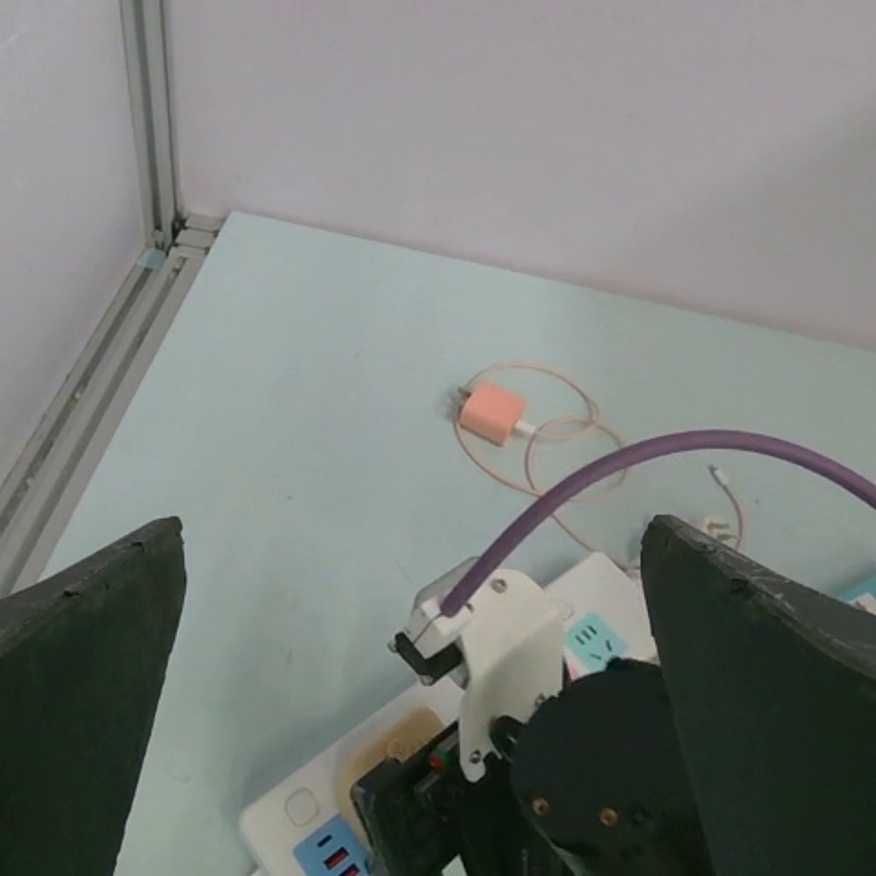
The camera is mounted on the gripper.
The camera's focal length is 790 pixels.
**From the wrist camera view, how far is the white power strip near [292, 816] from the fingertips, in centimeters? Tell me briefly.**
The distance separating the white power strip near [292, 816] from the fingertips is 33.5 cm.

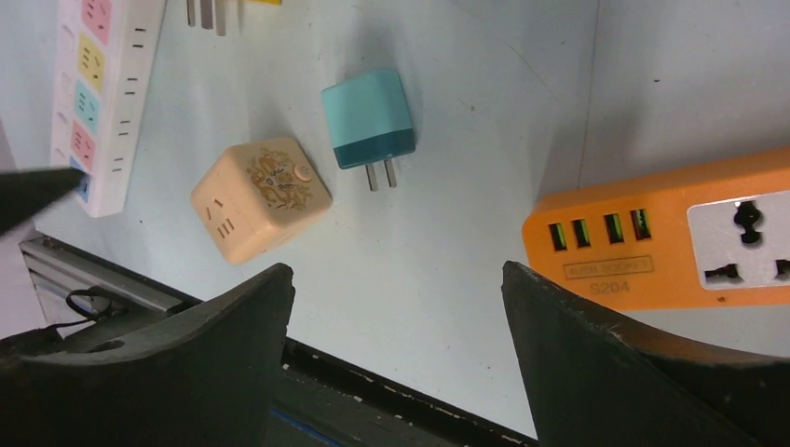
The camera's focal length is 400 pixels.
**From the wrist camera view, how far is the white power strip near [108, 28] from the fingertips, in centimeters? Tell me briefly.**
The distance separating the white power strip near [108, 28] from the fingertips is 29.6 cm.

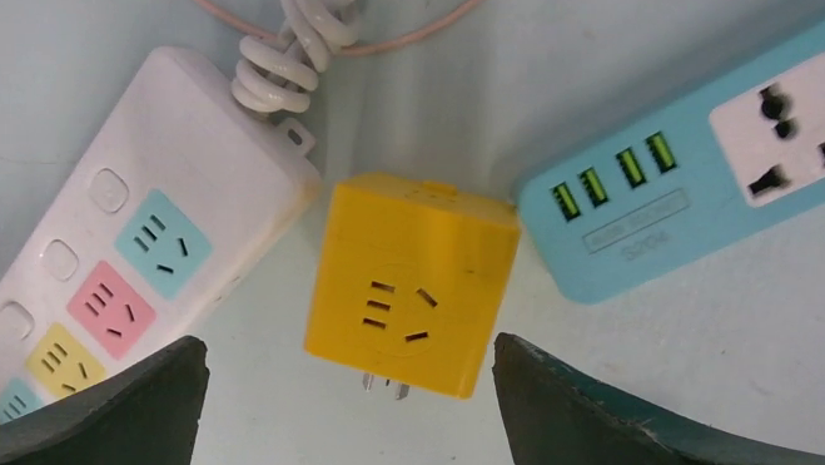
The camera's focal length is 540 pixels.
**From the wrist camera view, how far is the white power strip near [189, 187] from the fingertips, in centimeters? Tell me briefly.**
The distance separating the white power strip near [189, 187] from the fingertips is 10.2 cm.

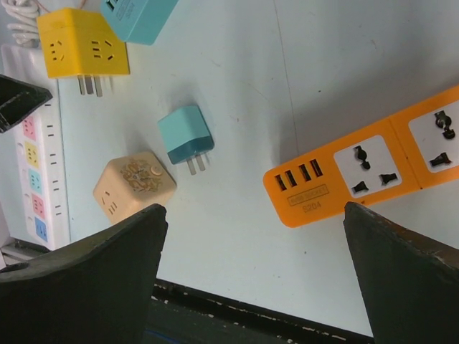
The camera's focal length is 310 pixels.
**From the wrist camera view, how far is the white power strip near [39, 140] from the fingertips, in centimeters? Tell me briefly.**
The distance separating the white power strip near [39, 140] from the fingertips is 40.2 cm.

